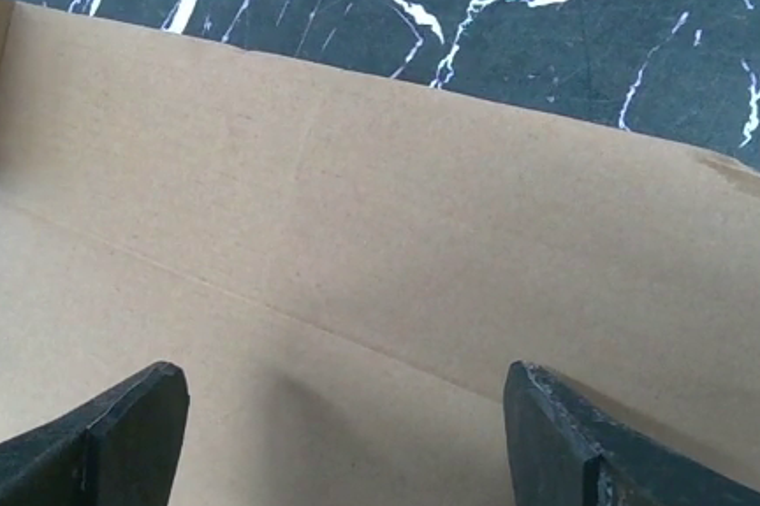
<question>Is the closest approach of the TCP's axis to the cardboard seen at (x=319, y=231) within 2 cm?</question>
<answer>yes</answer>
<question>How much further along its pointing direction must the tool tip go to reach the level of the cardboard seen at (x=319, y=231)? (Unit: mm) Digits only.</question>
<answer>45</answer>
